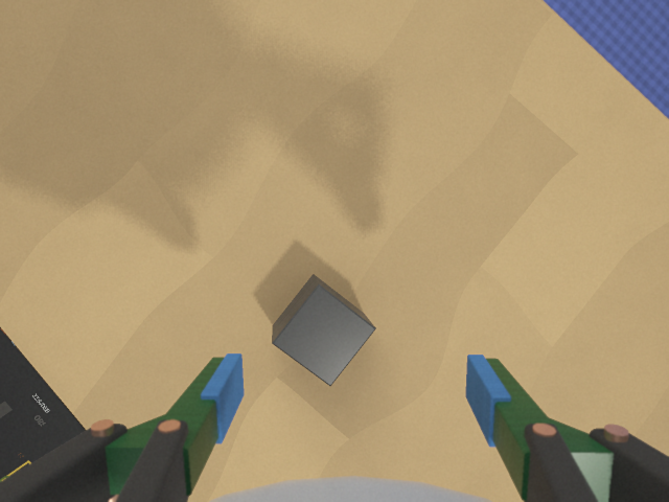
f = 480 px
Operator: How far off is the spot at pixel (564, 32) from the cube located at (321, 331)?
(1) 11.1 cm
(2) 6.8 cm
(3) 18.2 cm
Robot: (3) 18.2 cm
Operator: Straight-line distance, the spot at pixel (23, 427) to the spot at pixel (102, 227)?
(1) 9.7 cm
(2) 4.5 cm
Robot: (1) 9.7 cm
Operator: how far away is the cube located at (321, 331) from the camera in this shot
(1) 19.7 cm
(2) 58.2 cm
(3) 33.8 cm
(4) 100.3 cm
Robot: (1) 19.7 cm
